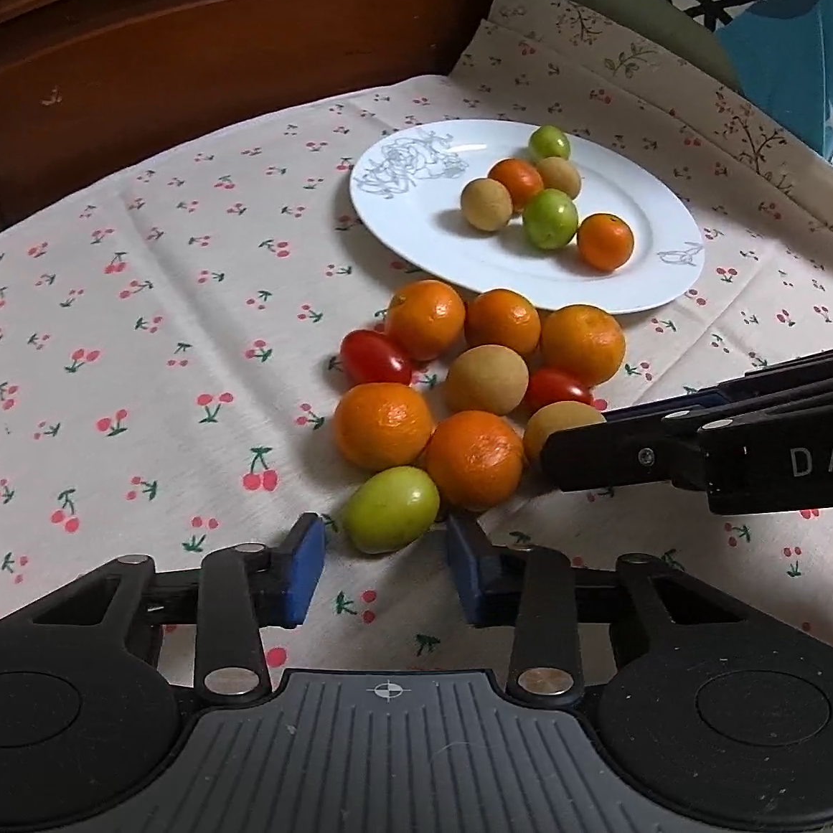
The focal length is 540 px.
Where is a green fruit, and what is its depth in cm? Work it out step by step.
Location: (390, 509)
Edge pixels: (348, 539), (432, 482)
Span in pixels = sqrt((432 - 348)^2 + (539 - 482)^2) = 102 px
Real span ≈ 3.1 cm
Distance from the camera = focal length * real span / span in pixels = 540 * 3.1 / 102 = 16.4 cm
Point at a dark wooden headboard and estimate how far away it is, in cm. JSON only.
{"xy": [217, 44], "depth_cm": 31.0}
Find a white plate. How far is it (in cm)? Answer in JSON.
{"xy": [662, 274], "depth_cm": 24.5}
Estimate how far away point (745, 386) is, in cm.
14.8
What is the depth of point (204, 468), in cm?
18.4
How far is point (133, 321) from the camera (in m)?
0.228
